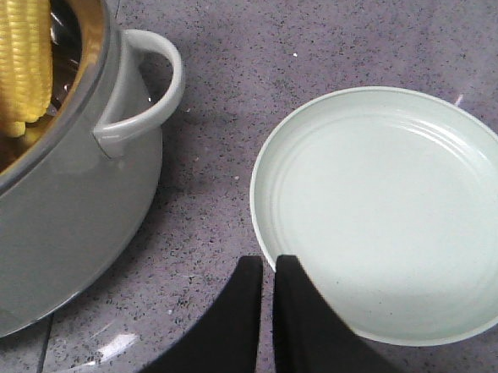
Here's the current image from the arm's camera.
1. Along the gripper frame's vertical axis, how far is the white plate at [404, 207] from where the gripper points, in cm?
down 5.8 centimeters
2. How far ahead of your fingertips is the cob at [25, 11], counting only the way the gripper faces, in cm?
roughly 15.8 centimeters
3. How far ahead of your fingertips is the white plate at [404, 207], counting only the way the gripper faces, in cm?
roughly 18.3 centimeters
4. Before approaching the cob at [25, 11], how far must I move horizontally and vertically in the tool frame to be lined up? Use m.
left 0.137 meters; up 0.076 meters
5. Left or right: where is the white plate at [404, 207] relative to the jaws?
right
